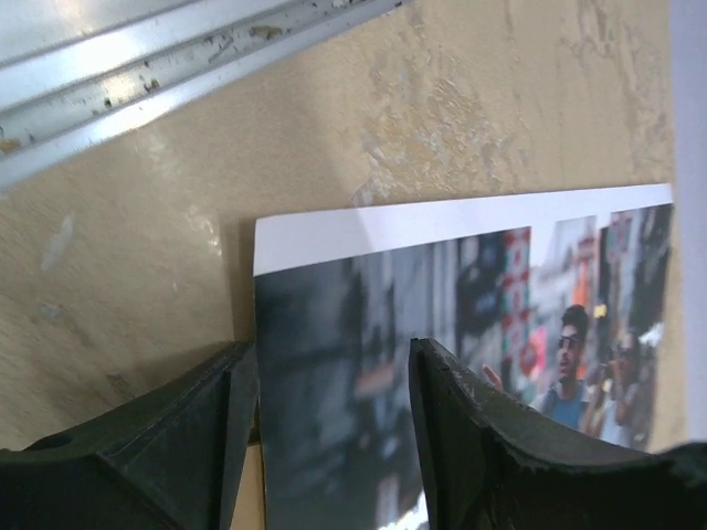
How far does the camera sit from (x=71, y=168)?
0.117 m

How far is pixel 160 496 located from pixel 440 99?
175 mm

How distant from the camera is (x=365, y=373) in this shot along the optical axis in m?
0.183

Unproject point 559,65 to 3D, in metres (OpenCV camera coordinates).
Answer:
(0.111, -0.108, 0.254)

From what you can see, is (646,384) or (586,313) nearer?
(586,313)

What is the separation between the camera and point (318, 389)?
0.169m

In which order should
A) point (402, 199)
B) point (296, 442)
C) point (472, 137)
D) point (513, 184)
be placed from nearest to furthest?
1. point (296, 442)
2. point (402, 199)
3. point (472, 137)
4. point (513, 184)

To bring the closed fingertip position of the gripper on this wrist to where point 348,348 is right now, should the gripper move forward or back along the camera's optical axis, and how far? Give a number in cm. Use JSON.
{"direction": "forward", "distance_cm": 2.9}

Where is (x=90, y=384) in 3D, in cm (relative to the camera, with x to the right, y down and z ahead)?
(-6.9, 3.2, 12.5)

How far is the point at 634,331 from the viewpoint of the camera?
1.210 ft

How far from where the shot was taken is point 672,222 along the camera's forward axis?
1.316 feet

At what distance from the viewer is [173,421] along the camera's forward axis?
0.083m

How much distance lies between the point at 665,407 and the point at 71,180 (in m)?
0.548

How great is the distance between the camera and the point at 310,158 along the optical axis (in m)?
0.161

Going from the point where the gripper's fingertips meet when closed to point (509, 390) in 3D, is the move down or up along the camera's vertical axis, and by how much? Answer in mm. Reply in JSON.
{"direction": "down", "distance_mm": 42}

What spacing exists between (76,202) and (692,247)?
0.522 m

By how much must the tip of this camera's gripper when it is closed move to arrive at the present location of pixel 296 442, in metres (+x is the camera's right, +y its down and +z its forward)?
(-0.014, 0.036, 0.018)

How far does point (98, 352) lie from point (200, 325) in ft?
0.092

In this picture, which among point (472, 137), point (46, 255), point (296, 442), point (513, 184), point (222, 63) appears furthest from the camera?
point (513, 184)

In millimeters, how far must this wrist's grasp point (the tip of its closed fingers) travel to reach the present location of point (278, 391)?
27

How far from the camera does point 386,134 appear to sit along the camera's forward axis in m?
0.181

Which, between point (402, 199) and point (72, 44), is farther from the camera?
point (402, 199)

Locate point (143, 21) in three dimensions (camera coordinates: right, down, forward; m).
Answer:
(-0.056, -0.064, 0.126)

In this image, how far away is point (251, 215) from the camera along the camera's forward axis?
149 mm

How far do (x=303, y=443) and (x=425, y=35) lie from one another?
0.162 meters

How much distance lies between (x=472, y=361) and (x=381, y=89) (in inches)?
5.22

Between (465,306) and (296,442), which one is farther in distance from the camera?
(465,306)
